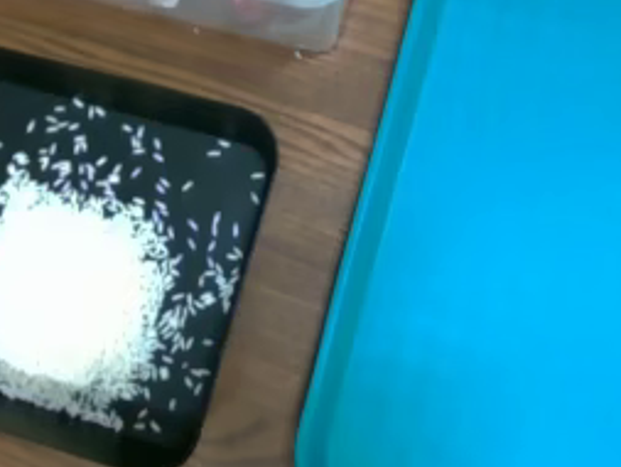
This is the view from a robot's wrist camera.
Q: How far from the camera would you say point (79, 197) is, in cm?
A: Somewhere near 43.5 centimeters.
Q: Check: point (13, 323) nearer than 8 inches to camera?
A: no
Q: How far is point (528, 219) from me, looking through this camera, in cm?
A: 41.9 centimeters.
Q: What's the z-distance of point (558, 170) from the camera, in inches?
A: Point (558, 170) sits about 16.6 inches away.
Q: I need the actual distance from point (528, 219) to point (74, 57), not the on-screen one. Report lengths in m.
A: roughly 0.264 meters
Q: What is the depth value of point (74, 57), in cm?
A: Roughly 44.6 centimeters.
